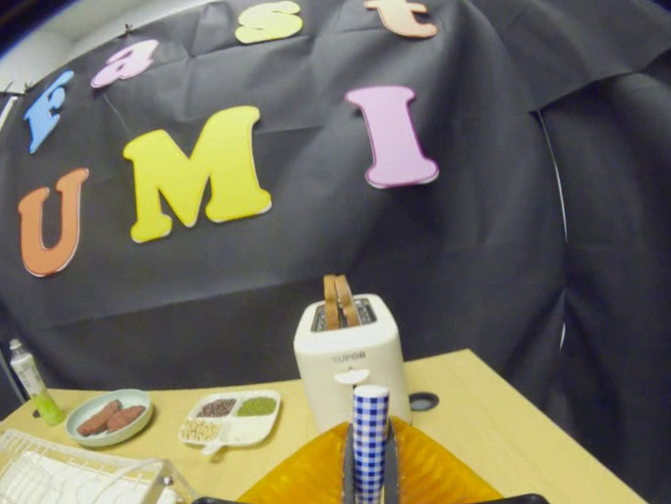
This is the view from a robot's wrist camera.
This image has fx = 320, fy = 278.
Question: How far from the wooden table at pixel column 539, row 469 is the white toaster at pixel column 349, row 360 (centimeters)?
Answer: 28.6 cm

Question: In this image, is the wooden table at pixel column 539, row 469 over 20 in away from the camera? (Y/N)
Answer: N

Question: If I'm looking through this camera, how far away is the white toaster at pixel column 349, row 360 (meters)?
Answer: 0.328 m

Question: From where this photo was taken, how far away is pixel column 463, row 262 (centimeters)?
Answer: 69.1 cm

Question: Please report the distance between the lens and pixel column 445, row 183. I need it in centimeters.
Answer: 69.2 cm

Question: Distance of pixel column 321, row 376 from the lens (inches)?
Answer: 13.2 in

